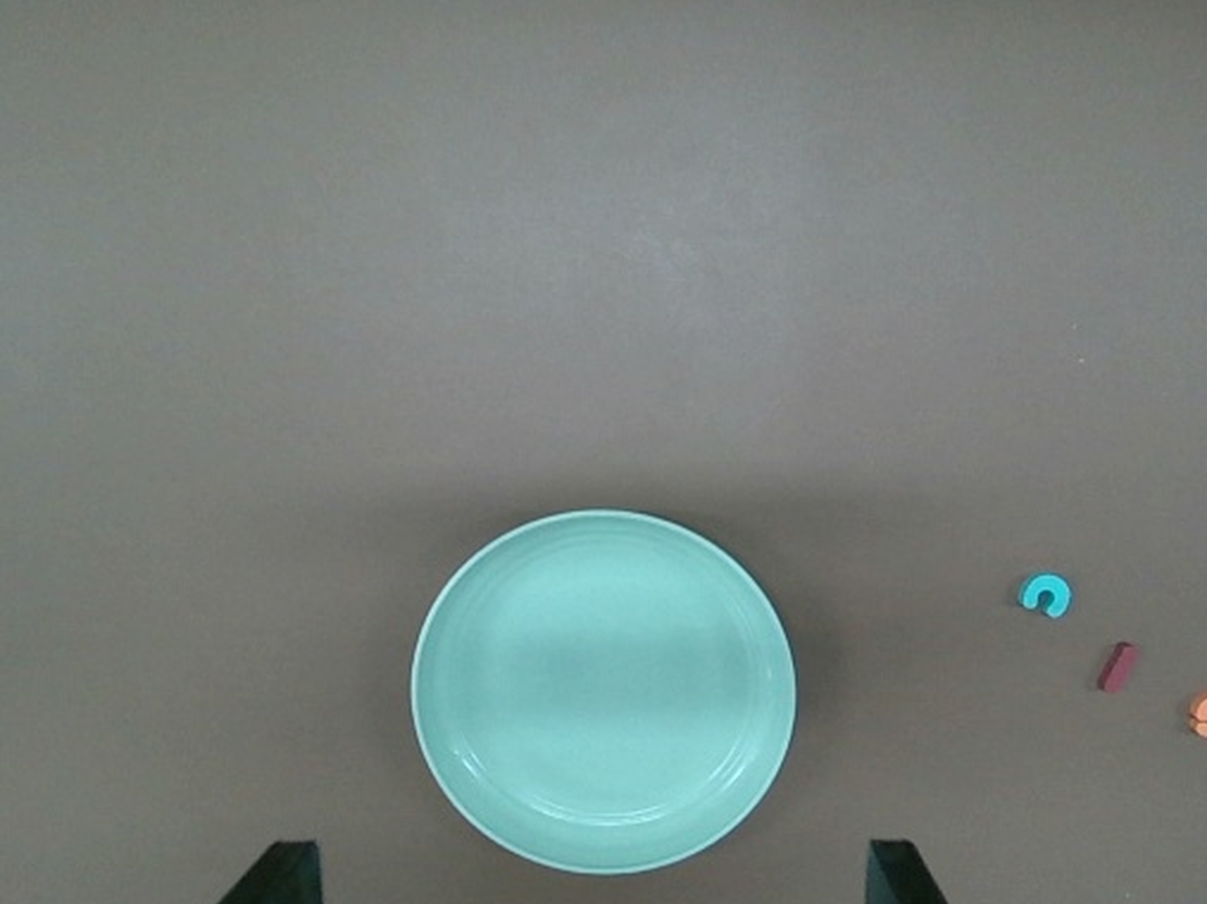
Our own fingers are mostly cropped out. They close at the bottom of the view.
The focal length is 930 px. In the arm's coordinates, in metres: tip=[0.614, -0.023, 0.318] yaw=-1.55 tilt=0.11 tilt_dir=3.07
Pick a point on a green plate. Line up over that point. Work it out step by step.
Green plate: at (601, 693)
Going straight down, the gripper lands at: (640, 519)
Gap right in the picture ≈ -0.023 m
Gap up in the picture ≈ -0.100 m
Picture right, in the arm's axes = (cos(yaw), sin(yaw)) = (cos(-1.55), sin(-1.55)) = (0.021, -1.000)
Picture up, in the arm's axes = (-sin(yaw), cos(yaw)) = (1.000, 0.021)
Move = gap right × picture right + gap up × picture up = -0.023 × (0.021, -1.000) + (-0.100) × (1.000, 0.021) = (-0.100, 0.021) m
Target = tip + move = (0.614, -0.023) + (-0.100, 0.021) = (0.514, -0.002) m
Length of the move = √((-0.100)² + 0.021²) = 0.102 m
Lined up before moving (within 0.02 m)? 0.102 ≥ 0.02, so no
